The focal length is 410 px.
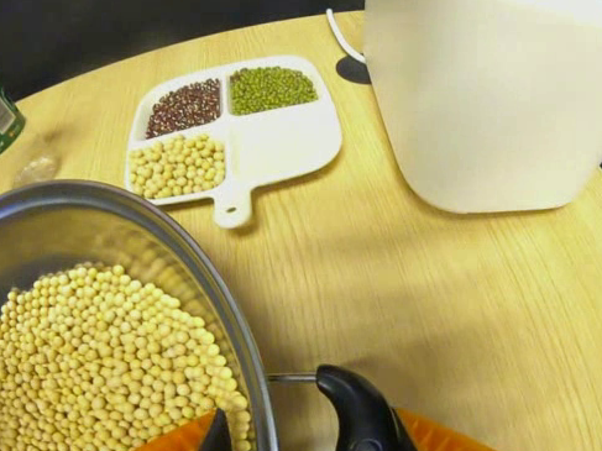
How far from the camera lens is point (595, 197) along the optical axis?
0.788ft

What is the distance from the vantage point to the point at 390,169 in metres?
0.278

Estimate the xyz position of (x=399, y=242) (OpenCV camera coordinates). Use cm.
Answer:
(6.2, 1.2, 24.3)

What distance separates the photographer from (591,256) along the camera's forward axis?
0.217 metres

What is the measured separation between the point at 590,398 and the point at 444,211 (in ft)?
0.557

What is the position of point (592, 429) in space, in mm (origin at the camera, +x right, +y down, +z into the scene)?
(173, 132, 154)

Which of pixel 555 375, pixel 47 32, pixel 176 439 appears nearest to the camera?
pixel 176 439

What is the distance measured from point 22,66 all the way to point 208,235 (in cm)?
45.7

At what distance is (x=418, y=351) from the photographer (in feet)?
0.660

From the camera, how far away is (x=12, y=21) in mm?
351

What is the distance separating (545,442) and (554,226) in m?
0.161

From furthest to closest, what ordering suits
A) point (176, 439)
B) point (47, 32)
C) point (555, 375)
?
1. point (47, 32)
2. point (555, 375)
3. point (176, 439)

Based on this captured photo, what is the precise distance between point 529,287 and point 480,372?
0.230ft

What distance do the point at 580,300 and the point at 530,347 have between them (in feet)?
0.175

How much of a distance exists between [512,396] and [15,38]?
2.224 feet

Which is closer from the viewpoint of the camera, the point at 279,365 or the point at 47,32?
the point at 279,365

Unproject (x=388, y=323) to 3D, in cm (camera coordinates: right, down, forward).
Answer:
(5.0, 6.2, 21.4)

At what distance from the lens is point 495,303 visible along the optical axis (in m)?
0.211

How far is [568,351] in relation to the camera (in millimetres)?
186

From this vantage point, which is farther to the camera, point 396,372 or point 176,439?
point 396,372

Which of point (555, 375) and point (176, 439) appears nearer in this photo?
point (176, 439)

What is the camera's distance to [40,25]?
376 mm

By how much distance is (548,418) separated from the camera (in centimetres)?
16.5
